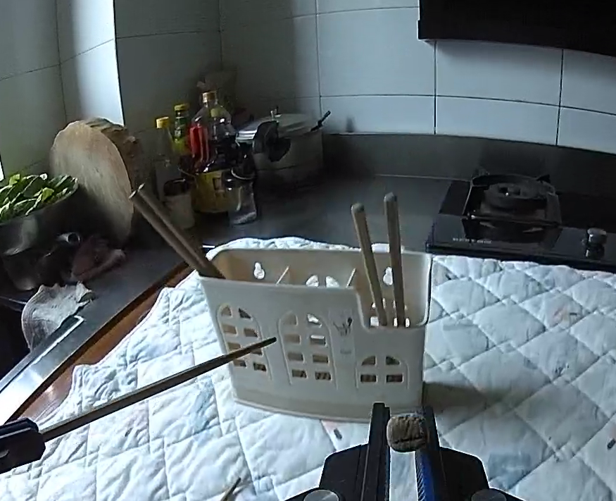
est. distance the point at (360, 164) to the point at (613, 362) (centimeters): 94.0
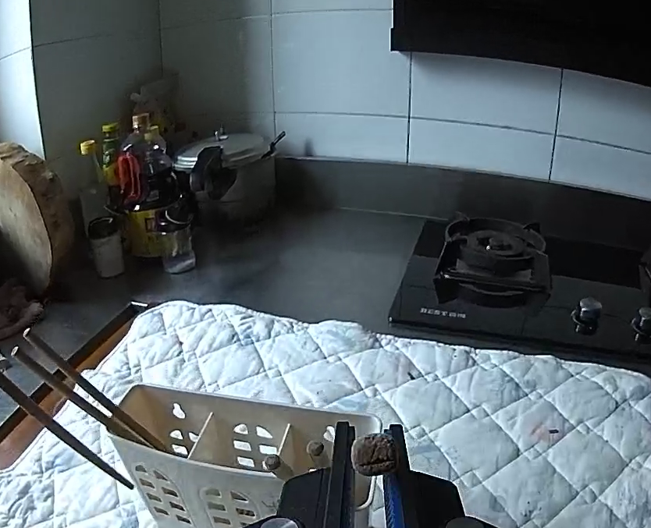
est. distance the point at (568, 180) to the point at (428, 219) (centimeters): 34.8
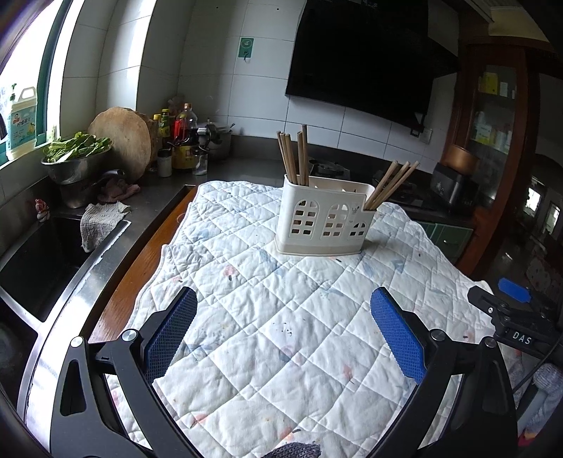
est. distance the point at (339, 243) to the point at (327, 315) (centimeters): 17.4
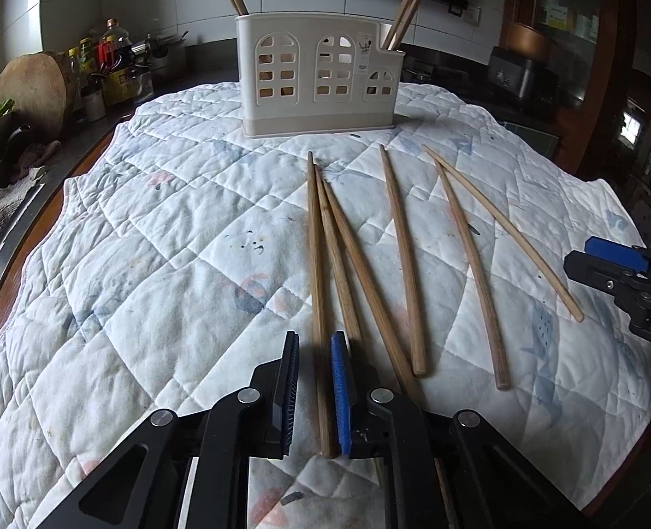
est. distance the point at (277, 163) to the point at (434, 316) (centimeters): 19.3
